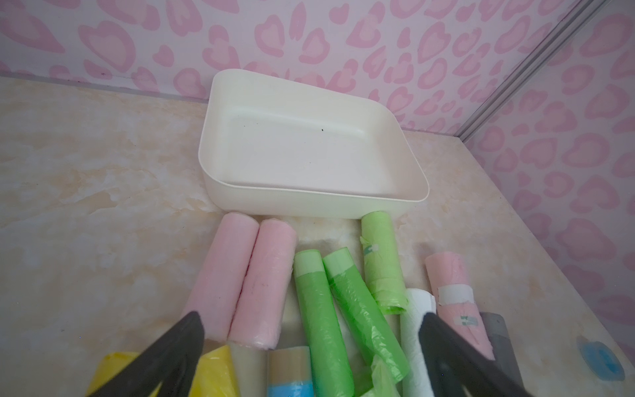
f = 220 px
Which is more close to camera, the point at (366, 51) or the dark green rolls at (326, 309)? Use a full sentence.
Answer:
For the point at (366, 51) versus the dark green rolls at (326, 309), closer to the camera is the dark green rolls at (326, 309).
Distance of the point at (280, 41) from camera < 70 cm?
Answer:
yes
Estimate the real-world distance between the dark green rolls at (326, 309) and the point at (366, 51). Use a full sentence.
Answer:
From the dark green rolls at (326, 309) to the point at (366, 51) it is 47.3 cm.
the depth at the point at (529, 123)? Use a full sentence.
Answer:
The depth of the point at (529, 123) is 57.8 cm.
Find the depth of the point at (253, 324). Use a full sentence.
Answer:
Measured from the camera, the point at (253, 324) is 22.0 cm away.
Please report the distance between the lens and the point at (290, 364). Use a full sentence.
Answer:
The estimated depth of the point at (290, 364) from the camera is 21.3 cm.
